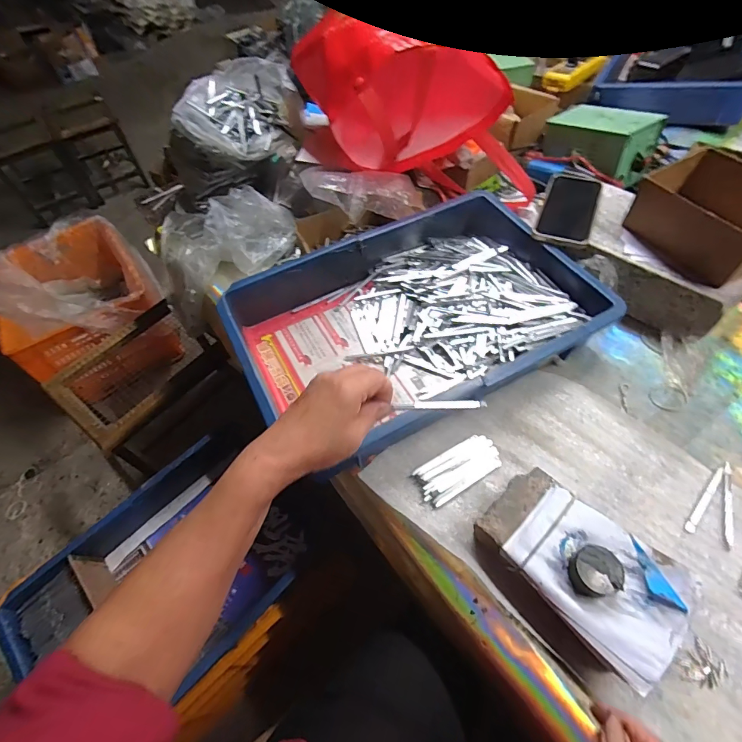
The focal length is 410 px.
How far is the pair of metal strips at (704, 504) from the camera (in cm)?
42.4
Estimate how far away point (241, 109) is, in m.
0.637
